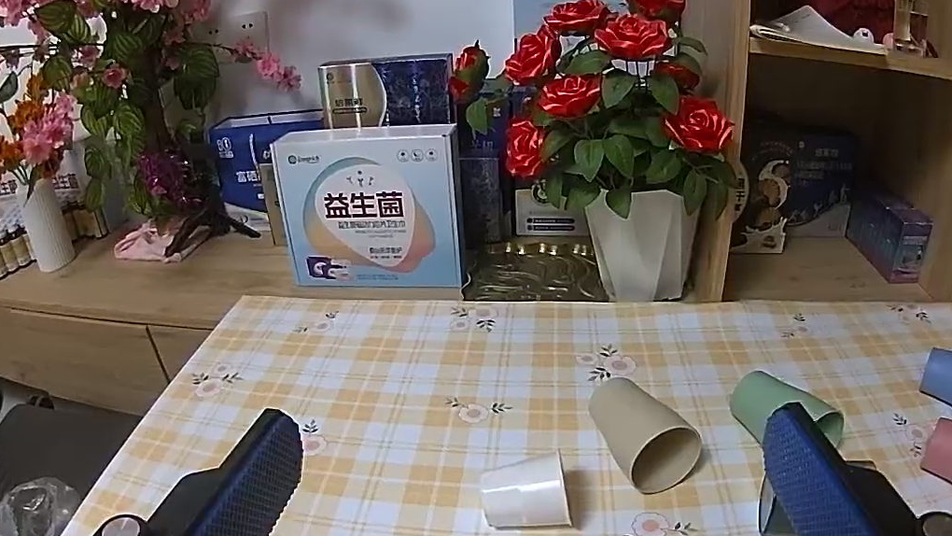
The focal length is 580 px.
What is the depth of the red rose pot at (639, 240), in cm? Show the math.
True size ≈ 13.4 cm
Edges: (595, 251), (692, 242)
Size in the image = √((692 − 595)² + (251 − 242)²) = 97 px
Distance = focal length × true size / size in the image = 580 × 13.4 / 97 = 80.1 cm
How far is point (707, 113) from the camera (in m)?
0.606
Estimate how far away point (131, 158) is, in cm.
93.1
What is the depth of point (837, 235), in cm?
100.2
